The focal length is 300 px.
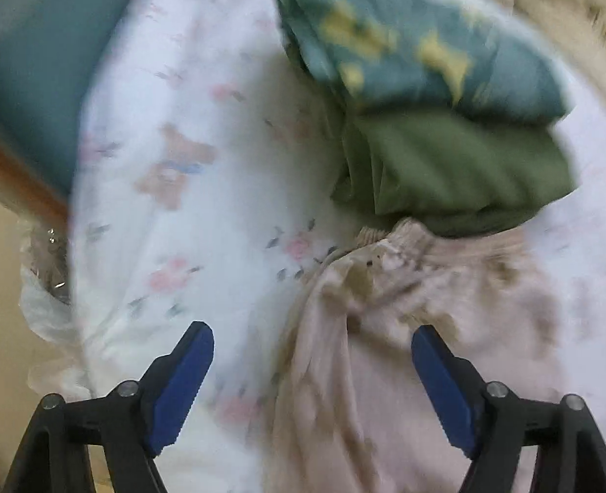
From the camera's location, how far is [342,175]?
19.7 centimetres

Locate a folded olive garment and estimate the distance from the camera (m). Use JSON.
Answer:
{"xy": [451, 174], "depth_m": 0.152}

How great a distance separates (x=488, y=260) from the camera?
0.590 feet

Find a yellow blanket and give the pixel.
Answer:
(603, 32)

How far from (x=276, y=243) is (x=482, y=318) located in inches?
5.67

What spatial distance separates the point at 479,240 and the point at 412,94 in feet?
0.35

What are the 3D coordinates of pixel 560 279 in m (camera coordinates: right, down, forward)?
(0.245, 0.031, 0.207)

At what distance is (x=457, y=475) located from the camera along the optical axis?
0.14 meters

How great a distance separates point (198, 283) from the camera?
16.8 cm

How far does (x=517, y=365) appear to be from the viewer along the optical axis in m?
0.16

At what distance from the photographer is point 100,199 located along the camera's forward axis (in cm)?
16.6

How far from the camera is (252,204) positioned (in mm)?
185

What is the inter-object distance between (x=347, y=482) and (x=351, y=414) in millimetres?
44

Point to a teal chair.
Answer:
(26, 61)

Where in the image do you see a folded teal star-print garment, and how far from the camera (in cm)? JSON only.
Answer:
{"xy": [416, 56], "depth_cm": 13.8}

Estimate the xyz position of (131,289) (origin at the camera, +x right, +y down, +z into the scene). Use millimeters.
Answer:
(-104, 25, 160)

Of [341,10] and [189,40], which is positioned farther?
[189,40]

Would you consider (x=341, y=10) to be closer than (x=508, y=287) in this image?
Yes

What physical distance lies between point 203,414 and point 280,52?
0.28 meters

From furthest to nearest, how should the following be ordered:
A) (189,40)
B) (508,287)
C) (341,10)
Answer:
(189,40) → (508,287) → (341,10)

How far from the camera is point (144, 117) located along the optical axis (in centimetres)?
18.4
